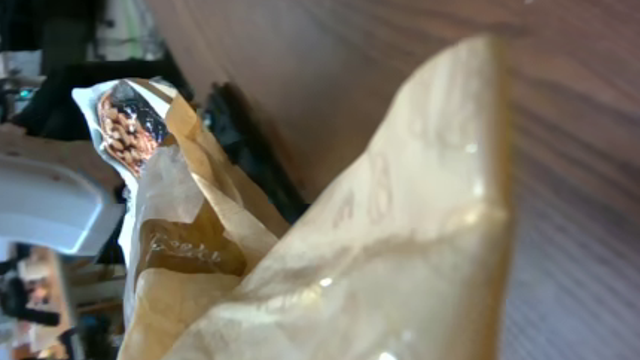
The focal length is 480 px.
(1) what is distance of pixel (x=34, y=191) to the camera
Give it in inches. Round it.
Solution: About 11 inches
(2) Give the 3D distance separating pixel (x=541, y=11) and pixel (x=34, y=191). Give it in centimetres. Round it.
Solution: About 30 centimetres
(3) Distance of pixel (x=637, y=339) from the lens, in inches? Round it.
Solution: About 9 inches
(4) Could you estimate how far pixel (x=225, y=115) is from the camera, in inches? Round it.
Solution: About 19 inches
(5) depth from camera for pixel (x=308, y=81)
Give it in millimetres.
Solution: About 400 millimetres
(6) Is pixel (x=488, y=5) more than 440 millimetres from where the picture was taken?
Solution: No
